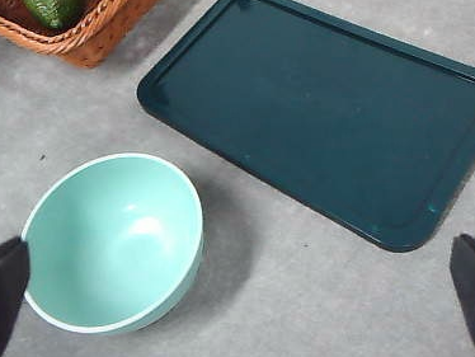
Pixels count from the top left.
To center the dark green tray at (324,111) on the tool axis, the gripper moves 2.6 in to the right and 3.4 in down.
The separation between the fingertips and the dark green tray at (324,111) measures 13.1 in.
